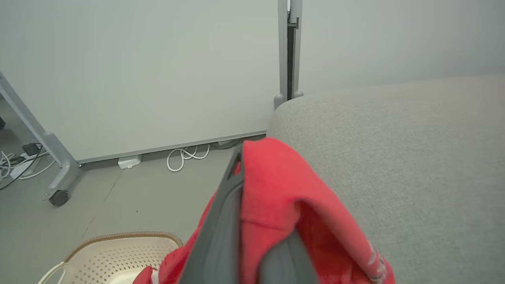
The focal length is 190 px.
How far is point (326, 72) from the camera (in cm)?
73.4
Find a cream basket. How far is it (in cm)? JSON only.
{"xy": [118, 253], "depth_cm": 47.1}
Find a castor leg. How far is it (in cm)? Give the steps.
Location: (59, 197)
Opposite edges: (53, 204), (66, 191)
Size in pixels = sqrt((66 - 53)**2 + (204 - 191)**2) = 18 px
True size ~ 6.9 cm
Distance from the camera = focal length * true size / size in pixels = 190 * 6.9 / 18 = 72.8 cm
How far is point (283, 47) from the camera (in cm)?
66.6
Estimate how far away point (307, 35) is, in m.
0.65
